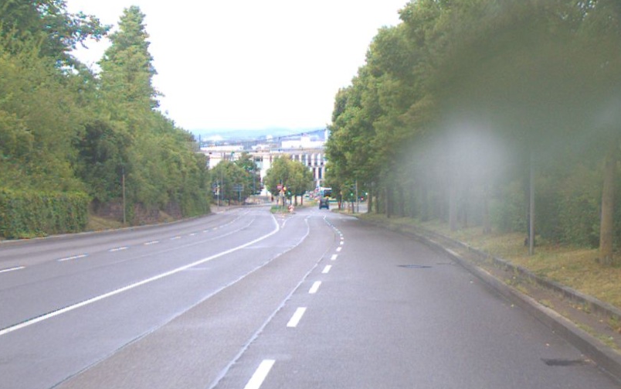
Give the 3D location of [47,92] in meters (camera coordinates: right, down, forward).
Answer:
(-10.37, -3.84, 50.19)

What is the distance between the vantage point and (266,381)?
10555mm

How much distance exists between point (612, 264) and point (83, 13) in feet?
132

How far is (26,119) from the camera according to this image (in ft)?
150

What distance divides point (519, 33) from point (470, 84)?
32.0 ft

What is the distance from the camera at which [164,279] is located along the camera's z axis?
2321 cm

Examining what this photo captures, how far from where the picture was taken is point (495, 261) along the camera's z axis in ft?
90.7

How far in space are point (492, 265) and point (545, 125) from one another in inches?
125

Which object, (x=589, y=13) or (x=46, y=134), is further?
(x=46, y=134)

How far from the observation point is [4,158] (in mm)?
42344

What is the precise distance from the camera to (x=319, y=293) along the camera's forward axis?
20.2m

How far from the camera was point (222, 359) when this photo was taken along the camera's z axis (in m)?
12.1

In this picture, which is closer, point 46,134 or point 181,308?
point 181,308

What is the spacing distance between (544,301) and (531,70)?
574 centimetres

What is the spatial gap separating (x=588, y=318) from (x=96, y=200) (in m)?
48.3

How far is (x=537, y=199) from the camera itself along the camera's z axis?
32.4m

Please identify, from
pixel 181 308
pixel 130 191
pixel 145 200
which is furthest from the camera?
pixel 145 200

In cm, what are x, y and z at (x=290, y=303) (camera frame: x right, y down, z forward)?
(-30, 153, 1845)

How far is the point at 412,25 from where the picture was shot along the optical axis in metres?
48.1

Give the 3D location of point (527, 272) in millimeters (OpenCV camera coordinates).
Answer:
(3895, 1334, 22151)

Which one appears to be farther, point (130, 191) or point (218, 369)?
point (130, 191)

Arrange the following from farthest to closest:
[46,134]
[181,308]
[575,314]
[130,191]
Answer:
1. [130,191]
2. [46,134]
3. [181,308]
4. [575,314]

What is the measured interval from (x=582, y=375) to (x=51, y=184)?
36671mm
